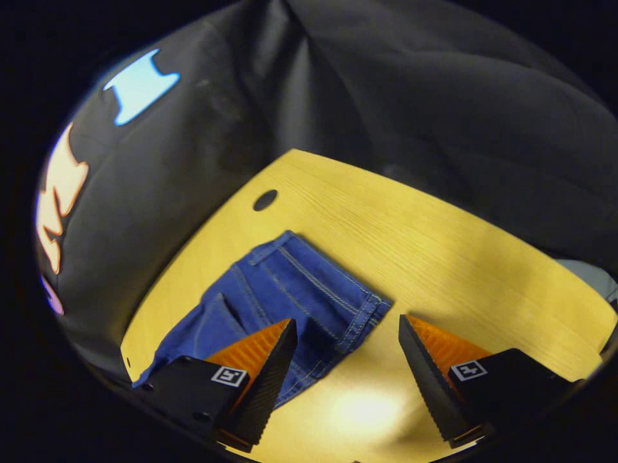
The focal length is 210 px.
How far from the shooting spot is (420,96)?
40.9cm

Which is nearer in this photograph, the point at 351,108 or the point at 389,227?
the point at 389,227

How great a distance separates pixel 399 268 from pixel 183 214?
472 mm

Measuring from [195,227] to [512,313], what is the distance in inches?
23.43

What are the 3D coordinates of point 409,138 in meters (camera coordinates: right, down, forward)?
(0.322, -0.362, 0.564)

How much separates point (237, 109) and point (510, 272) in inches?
23.30

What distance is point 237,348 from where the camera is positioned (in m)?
0.10

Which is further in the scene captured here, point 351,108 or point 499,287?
point 351,108

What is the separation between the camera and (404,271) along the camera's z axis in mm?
178

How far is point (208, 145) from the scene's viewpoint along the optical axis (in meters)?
0.39

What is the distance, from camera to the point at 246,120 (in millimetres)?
423

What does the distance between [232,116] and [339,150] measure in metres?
0.39

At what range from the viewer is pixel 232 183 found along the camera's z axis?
1.571ft

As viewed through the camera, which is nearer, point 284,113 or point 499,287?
point 499,287

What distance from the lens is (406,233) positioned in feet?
0.67

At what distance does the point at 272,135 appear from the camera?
48.8 cm

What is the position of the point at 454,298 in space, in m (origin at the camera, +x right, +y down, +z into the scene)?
(0.124, 0.067, 0.136)

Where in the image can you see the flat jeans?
(293, 289)
